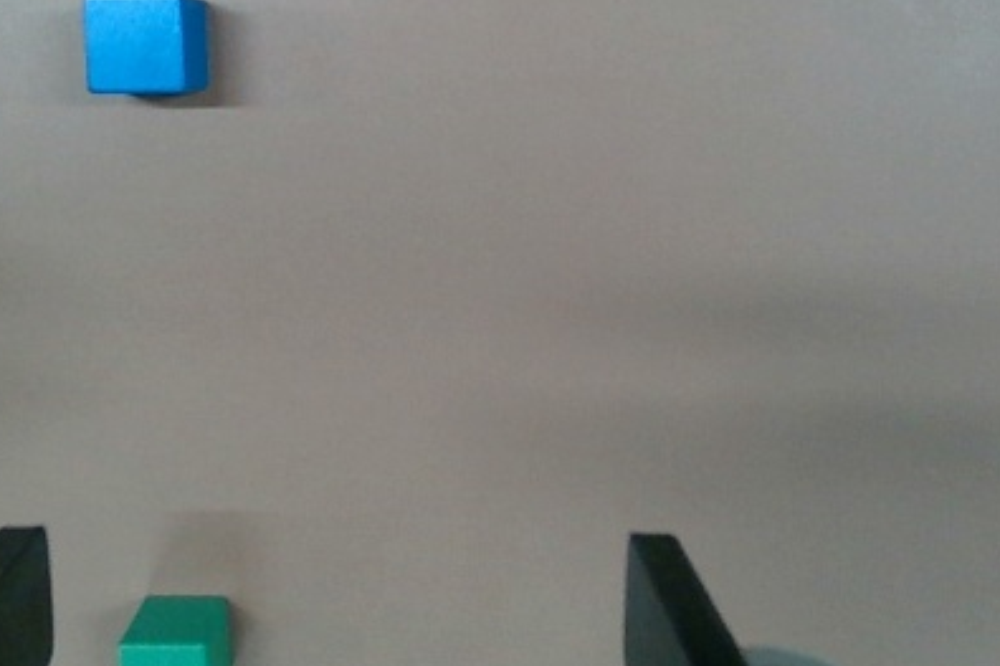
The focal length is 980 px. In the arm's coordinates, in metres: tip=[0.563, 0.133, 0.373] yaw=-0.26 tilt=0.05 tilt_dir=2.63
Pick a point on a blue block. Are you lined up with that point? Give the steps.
Blue block: pixel (145, 34)
Where the gripper would land: (422, 238)
Gap right in the image ~ -0.133 m
Gap up in the image ~ 0.110 m
Image right, in the arm's axes = (cos(yaw), sin(yaw)) = (cos(-0.26), sin(-0.26)) = (0.966, -0.257)
Image up, in the arm's axes = (-sin(yaw), cos(yaw)) = (0.257, 0.966)
Move = gap right * image right + gap up * image up = -0.133 * (0.966, -0.257) + 0.110 * (0.257, 0.966) = (-0.100, 0.140) m
New position = tip + move = (0.563, 0.133) + (-0.100, 0.140) = (0.463, 0.273) m
Distance to move = sqrt((-0.100)**2 + 0.140**2) = 0.172 m
Lined up (within 0.02 m)? 0.172 >= 0.02, so no
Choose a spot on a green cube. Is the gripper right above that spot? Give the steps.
Green cube: pixel (181, 639)
Where the gripper would land: (422, 238)
Gap right in the image ~ -0.134 m
Gap up in the image ~ -0.218 m
Image right, in the arm's axes = (cos(yaw), sin(yaw)) = (cos(-0.26), sin(-0.26)) = (0.966, -0.257)
Image up, in the arm's axes = (-sin(yaw), cos(yaw)) = (0.257, 0.966)
Move = gap right * image right + gap up * image up = -0.134 * (0.966, -0.257) + (-0.218) * (0.257, 0.966) = (-0.185, -0.176) m
New position = tip + move = (0.563, 0.133) + (-0.185, -0.176) = (0.378, -0.043) m
Distance to move = sqrt((-0.185)**2 + (-0.176)**2) = 0.255 m
Lined up (within 0.02 m)? 0.255 >= 0.02, so no
